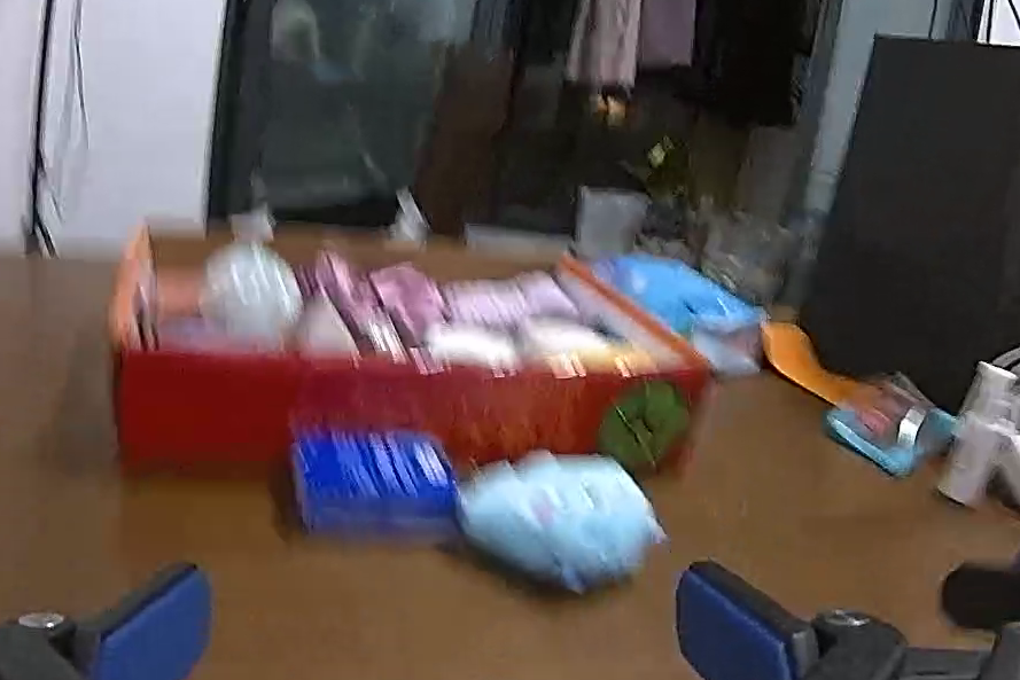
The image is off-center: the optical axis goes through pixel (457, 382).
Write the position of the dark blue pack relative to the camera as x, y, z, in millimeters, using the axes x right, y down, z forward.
(-33, 51, 384)
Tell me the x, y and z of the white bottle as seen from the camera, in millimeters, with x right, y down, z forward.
(355, 46, 489)
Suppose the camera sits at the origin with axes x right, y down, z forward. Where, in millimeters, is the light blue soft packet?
(49, 63, 361)
